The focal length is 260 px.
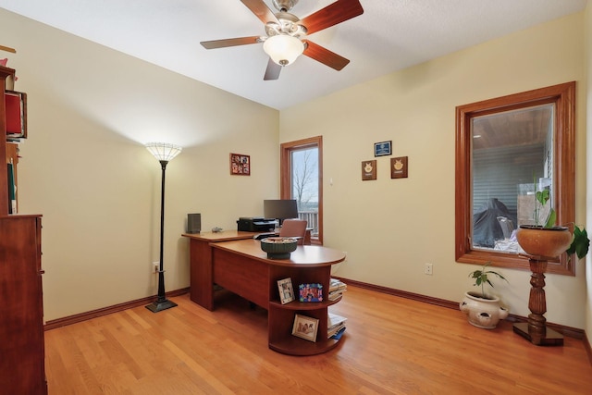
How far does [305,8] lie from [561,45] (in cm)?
215

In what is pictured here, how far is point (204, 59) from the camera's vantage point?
2.85 meters

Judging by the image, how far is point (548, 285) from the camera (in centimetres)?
224

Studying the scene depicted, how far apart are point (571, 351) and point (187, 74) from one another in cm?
442

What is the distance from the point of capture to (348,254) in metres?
3.56

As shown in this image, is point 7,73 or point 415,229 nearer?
point 7,73

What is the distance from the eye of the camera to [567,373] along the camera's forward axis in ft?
5.54

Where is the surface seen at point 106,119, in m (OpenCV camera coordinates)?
(-1.90, -0.78, 2.65)

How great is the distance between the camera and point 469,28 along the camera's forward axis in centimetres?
232

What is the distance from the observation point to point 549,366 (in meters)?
1.75

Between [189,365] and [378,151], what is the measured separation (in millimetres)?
2875

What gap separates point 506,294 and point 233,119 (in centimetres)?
373

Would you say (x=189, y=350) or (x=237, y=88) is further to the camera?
(x=237, y=88)

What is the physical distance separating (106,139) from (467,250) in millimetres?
3837

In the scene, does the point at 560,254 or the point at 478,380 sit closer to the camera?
the point at 478,380

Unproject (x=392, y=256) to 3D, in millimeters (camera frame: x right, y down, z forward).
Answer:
(1151, 705, 3148)

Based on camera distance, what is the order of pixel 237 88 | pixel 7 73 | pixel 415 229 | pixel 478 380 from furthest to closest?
pixel 237 88 → pixel 415 229 → pixel 478 380 → pixel 7 73

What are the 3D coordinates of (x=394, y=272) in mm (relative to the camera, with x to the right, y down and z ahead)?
(1168, 888, 3133)

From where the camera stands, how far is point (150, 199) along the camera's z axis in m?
2.95

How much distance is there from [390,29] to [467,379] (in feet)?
8.90

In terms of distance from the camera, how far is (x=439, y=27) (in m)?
2.31

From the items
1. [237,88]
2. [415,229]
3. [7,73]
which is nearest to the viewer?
[7,73]

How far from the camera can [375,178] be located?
3314mm
